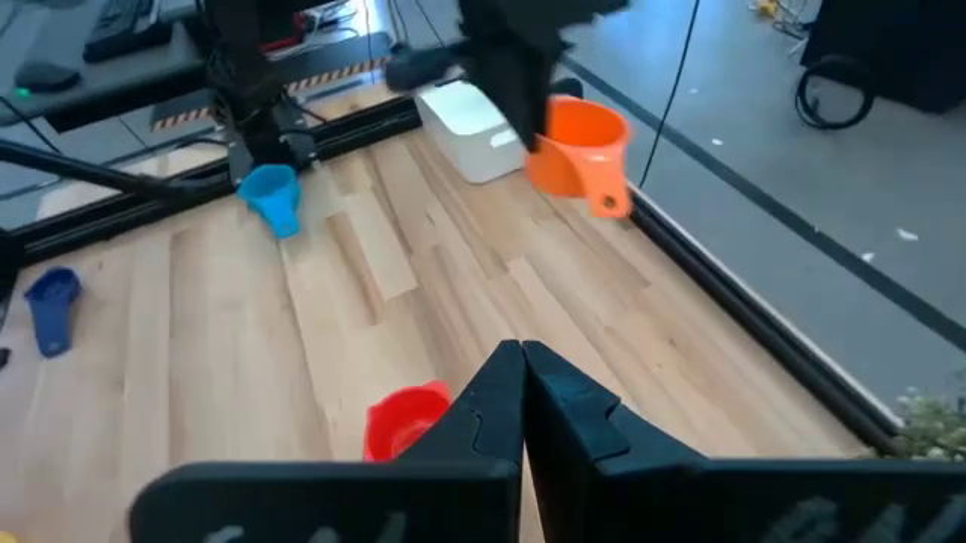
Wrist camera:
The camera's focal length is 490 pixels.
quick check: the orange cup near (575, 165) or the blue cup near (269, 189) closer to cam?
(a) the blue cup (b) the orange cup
(b)
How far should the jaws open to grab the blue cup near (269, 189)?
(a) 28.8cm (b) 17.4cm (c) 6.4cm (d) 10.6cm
(c)
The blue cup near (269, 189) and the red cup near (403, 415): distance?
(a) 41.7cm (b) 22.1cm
(a)
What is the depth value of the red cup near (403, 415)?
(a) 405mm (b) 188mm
(a)
